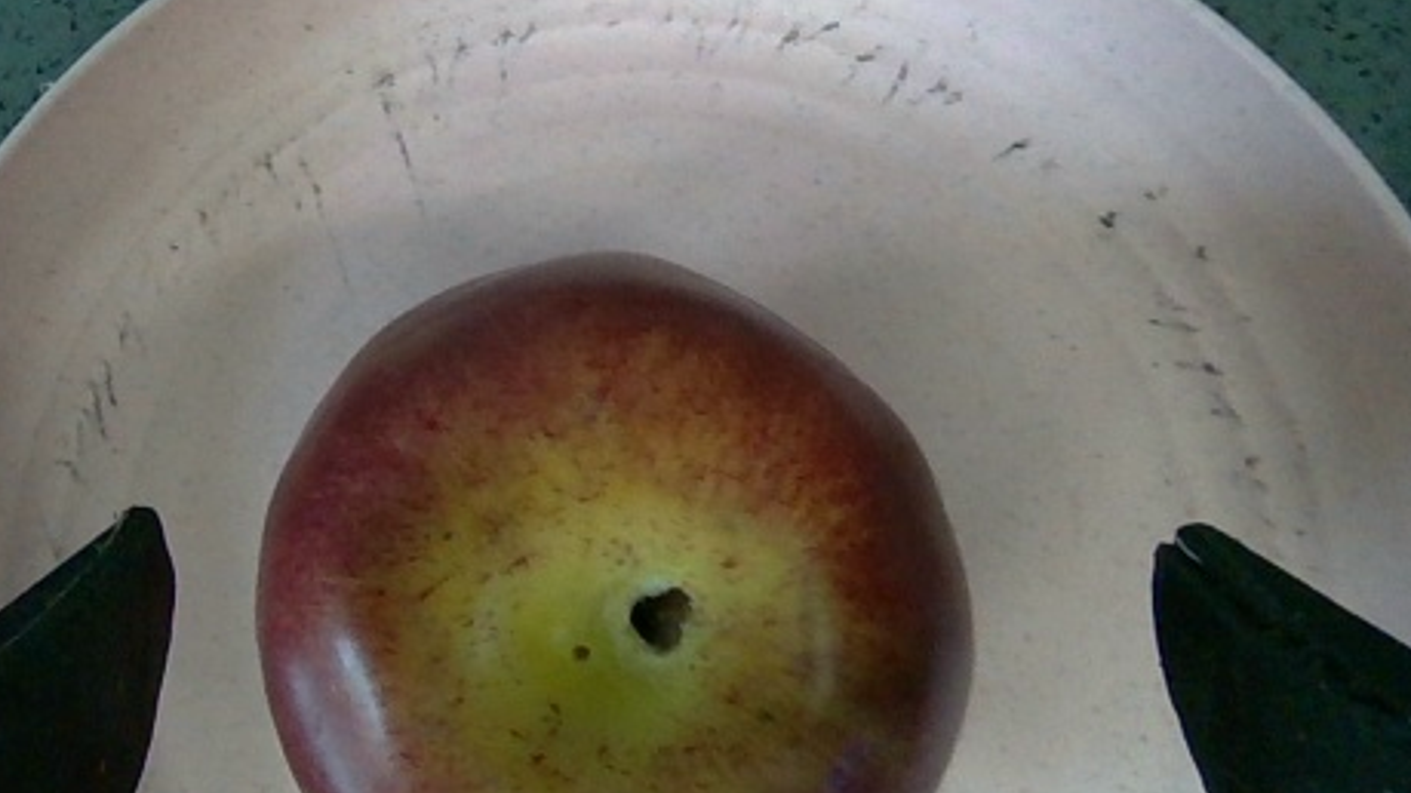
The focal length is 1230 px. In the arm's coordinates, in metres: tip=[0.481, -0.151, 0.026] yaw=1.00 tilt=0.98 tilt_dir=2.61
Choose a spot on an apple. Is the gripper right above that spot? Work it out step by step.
Apple: pixel (613, 607)
Where the gripper would land: (647, 582)
Gap right in the image ≈ -0.003 m
Gap up in the image ≈ -0.002 m
Image right, in the arm's axes = (cos(yaw), sin(yaw)) = (cos(1.00), sin(1.00)) = (0.540, 0.841)
Image up, in the arm's axes = (-sin(yaw), cos(yaw)) = (-0.841, 0.540)
Move = gap right * image right + gap up * image up = -0.003 * (0.540, 0.841) + (-0.002) * (-0.841, 0.540) = (0.000, -0.004) m
New position = tip + move = (0.481, -0.151) + (0.000, -0.004) = (0.481, -0.155) m
Length of the move = sqrt(0.000^2 + (-0.004)^2) = 0.004 m
Lined up (within 0.02 m)? 0.004 < 0.02, so yes
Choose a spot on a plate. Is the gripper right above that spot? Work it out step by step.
Plate: pixel (825, 72)
Where the gripper would land: (647, 582)
Gap right in the image ≈ 0.035 m
Gap up in the image ≈ 0.099 m
Image right, in the arm's axes = (cos(yaw), sin(yaw)) = (cos(1.00), sin(1.00)) = (0.540, 0.841)
Image up, in the arm's axes = (-sin(yaw), cos(yaw)) = (-0.841, 0.540)
Move = gap right * image right + gap up * image up = 0.035 * (0.540, 0.841) + 0.099 * (-0.841, 0.540) = (-0.064, 0.083) m
New position = tip + move = (0.481, -0.151) + (-0.064, 0.083) = (0.417, -0.068) m
Length of the move = sqrt((-0.064)^2 + 0.083^2) = 0.105 m
Lined up (within 0.02 m)? 0.105 >= 0.02, so no
